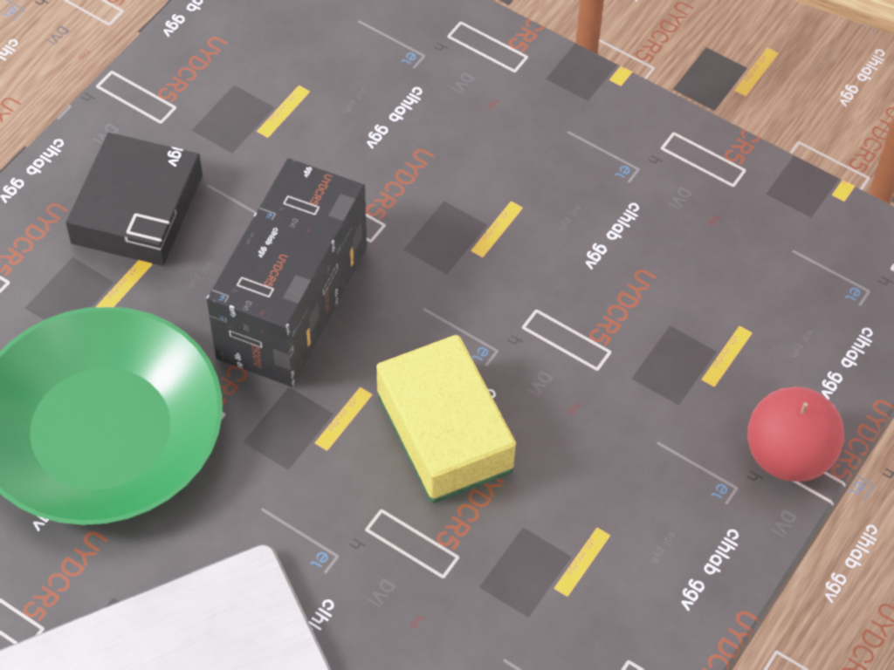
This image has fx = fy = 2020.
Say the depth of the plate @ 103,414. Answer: 4.3 feet
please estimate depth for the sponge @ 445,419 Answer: 4.2 feet
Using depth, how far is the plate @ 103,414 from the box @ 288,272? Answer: 0.5 feet
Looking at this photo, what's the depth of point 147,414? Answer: 4.3 feet
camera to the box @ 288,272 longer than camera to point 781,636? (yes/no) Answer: No
